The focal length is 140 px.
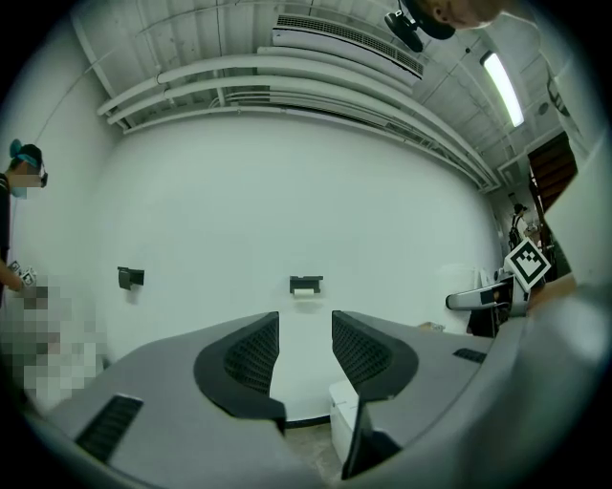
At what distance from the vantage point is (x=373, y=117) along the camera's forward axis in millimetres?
1219

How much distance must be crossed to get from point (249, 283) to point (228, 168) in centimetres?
84.6

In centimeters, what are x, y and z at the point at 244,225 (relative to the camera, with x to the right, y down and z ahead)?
(-40.0, -10.8, 87.2)

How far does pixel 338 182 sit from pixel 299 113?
81.8 cm

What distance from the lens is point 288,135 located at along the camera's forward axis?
1.099m

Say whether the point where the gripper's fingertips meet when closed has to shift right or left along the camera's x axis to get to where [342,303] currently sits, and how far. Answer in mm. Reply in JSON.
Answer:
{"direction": "right", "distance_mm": 222}

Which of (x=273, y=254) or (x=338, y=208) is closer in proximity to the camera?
(x=273, y=254)

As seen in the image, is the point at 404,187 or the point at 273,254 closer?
the point at 273,254

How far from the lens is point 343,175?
1097 mm

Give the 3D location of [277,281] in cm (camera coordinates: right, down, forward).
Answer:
(-17.7, 23.2, 84.1)

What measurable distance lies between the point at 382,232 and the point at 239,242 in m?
1.025

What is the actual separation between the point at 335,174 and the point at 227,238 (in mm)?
927

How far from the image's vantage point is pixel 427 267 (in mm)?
1089

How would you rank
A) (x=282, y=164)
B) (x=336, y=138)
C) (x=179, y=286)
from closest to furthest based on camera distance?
(x=179, y=286) < (x=282, y=164) < (x=336, y=138)

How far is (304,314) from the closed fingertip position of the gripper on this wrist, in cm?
81.3

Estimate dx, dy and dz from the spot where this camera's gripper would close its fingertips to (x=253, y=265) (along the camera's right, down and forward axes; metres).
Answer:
(-0.330, 0.082, 0.725)

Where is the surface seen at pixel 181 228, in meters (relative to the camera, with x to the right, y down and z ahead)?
(-0.848, -0.094, 0.788)

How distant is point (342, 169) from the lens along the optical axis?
1.110 meters

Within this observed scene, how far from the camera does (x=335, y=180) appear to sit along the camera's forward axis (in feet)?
3.498

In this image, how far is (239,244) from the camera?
0.843m

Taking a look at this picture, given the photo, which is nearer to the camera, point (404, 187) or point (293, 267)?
point (293, 267)

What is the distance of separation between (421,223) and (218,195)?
68.57 inches

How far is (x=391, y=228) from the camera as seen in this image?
3.537 ft

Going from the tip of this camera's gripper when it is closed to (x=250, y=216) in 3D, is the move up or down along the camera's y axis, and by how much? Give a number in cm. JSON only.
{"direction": "up", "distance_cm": 22.5}

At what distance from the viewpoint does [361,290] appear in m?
0.921

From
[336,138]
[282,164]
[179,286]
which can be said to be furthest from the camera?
[336,138]

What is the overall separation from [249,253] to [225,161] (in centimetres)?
75.2
